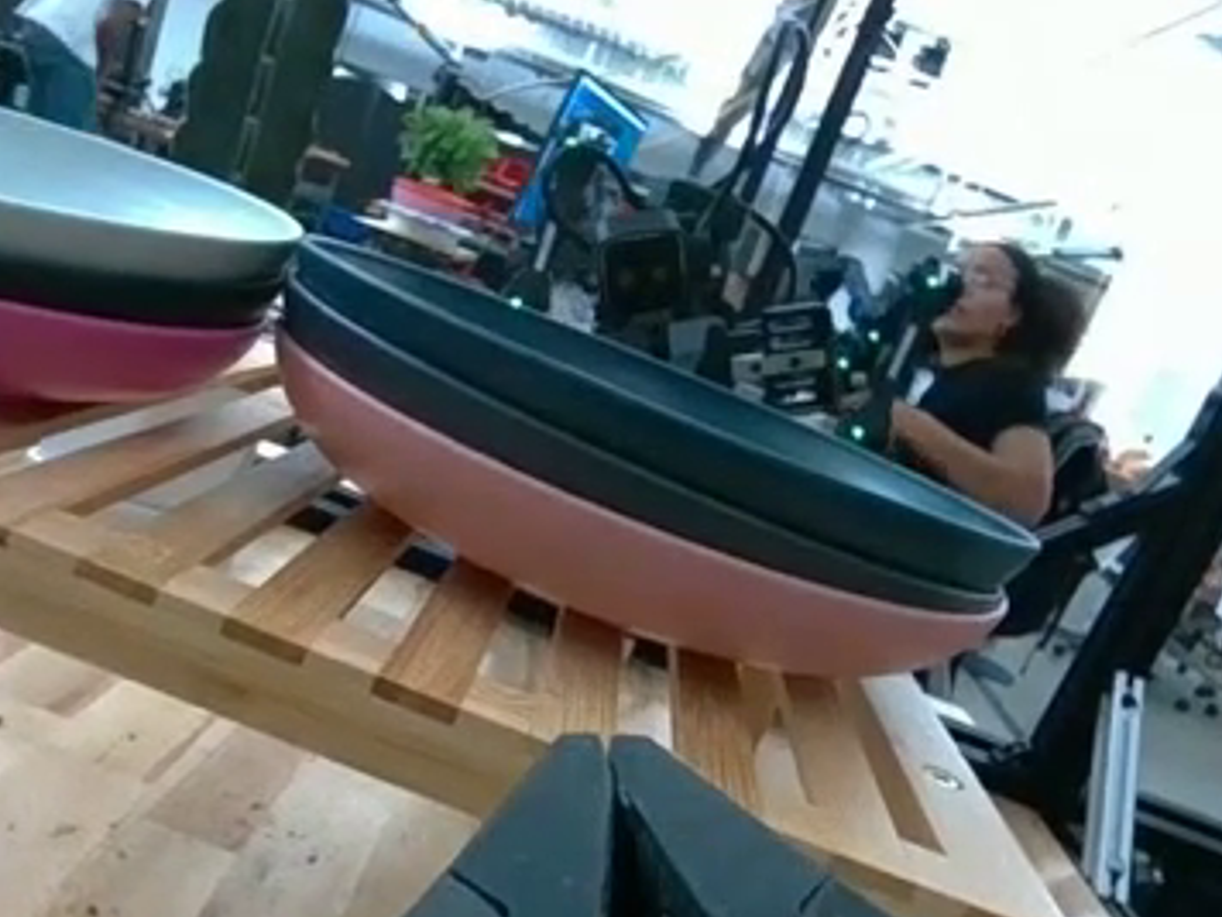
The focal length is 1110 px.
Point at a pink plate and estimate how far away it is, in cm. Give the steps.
Pixel: (650, 582)
Opposite edges: (302, 423), (927, 663)
Span in the image = sqrt((927 - 302)^2 + (663 - 423)^2) = 669 px
True span ≈ 14.8 cm
Depth = focal length * true span / span in the image = 1110 * 14.8 / 669 = 24.6 cm
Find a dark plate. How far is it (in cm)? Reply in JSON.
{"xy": [602, 393], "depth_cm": 21.5}
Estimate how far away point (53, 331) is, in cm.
23.0
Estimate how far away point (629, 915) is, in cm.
8.8
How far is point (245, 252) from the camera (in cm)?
26.4
